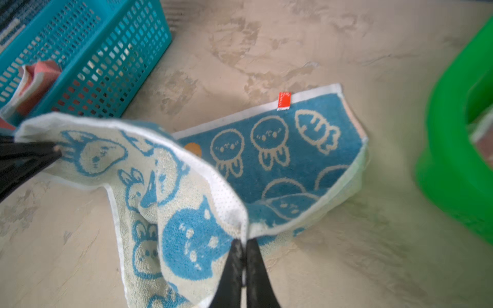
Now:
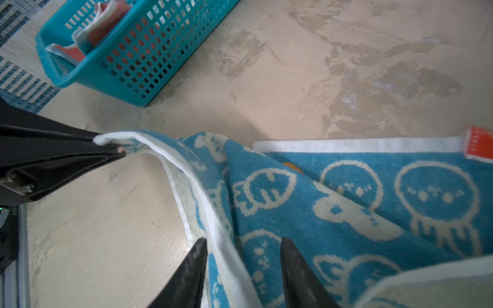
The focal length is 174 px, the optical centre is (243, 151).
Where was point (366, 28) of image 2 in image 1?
[269, 60]
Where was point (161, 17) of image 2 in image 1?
[93, 75]
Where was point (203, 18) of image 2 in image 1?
[136, 67]
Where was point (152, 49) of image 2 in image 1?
[89, 105]
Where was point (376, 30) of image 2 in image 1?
[276, 60]
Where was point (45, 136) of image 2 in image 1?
moved
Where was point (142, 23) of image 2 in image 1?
[74, 85]
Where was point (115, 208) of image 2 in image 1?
[75, 267]
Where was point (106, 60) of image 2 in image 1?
hidden
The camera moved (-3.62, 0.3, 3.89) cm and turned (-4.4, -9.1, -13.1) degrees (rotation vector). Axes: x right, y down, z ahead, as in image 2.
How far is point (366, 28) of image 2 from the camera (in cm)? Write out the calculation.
Same point in image 1: (269, 60)
Lens distortion: small, but non-square pixels can throw off triangulation
Depth by eye ≈ 21.5 cm
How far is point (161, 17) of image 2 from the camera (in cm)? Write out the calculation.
Same point in image 1: (93, 75)
Lens distortion: small, but non-square pixels can throw off triangulation
Depth by eye ≈ 24.0 cm
